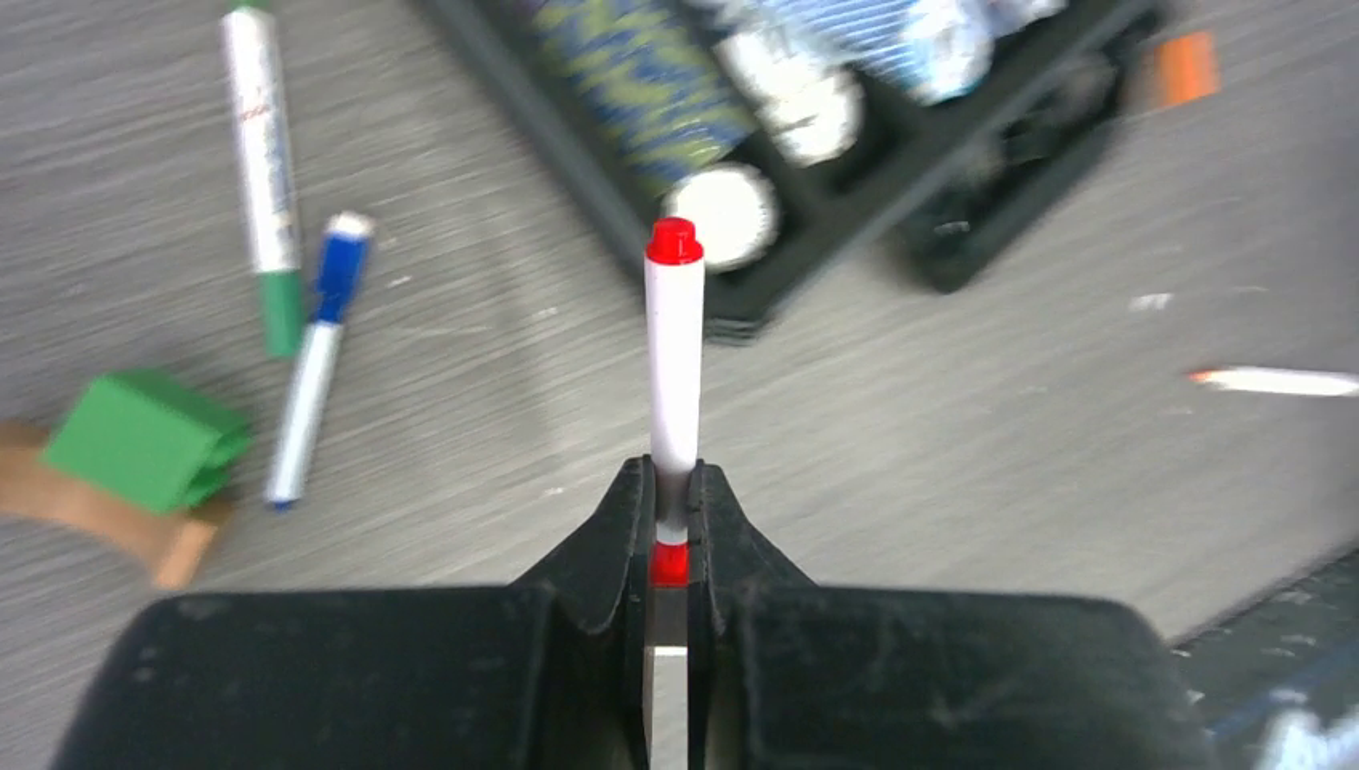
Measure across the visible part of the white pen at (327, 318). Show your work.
Physical span ≈ 11.1 cm
Edge pixels: (280, 511), (354, 213)
Span in pixels = sqrt((354 - 280)^2 + (511 - 213)^2) = 307 px
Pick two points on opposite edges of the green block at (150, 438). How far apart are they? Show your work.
Physical span ≈ 3.9 cm
Edge pixels: (120, 495), (180, 385)
Span in pixels = sqrt((180 - 120)^2 + (495 - 385)^2) = 125 px
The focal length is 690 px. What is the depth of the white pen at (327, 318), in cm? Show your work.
Distance from the camera = focal length * physical span / span in pixels = 690 * 11.1 / 307 = 24.9 cm
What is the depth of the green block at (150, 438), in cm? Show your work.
Distance from the camera = focal length * physical span / span in pixels = 690 * 3.9 / 125 = 21.5 cm
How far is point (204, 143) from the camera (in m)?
0.240
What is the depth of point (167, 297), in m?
0.243
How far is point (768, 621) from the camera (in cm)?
3.3
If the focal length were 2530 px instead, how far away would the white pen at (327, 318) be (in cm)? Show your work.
Distance from the camera = focal length * physical span / span in pixels = 2530 * 11.1 / 307 = 91.5 cm
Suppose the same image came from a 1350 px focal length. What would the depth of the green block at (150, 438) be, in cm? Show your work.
Distance from the camera = focal length * physical span / span in pixels = 1350 * 3.9 / 125 = 42.1 cm
